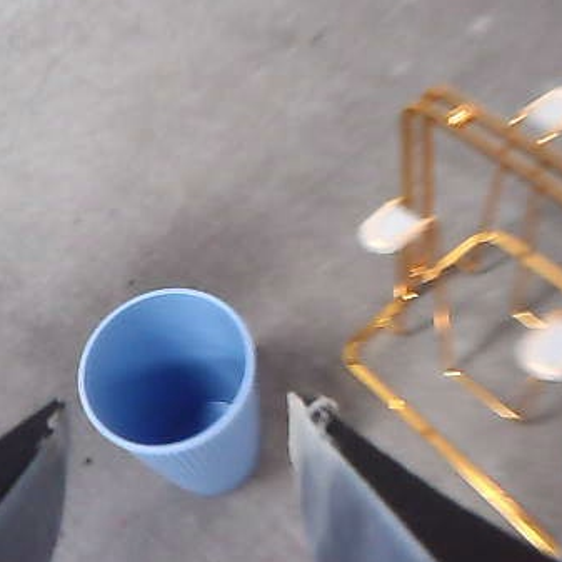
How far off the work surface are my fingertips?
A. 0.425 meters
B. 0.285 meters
B
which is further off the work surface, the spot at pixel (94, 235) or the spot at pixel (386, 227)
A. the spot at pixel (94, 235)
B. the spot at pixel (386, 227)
B
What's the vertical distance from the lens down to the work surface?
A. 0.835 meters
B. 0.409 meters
B
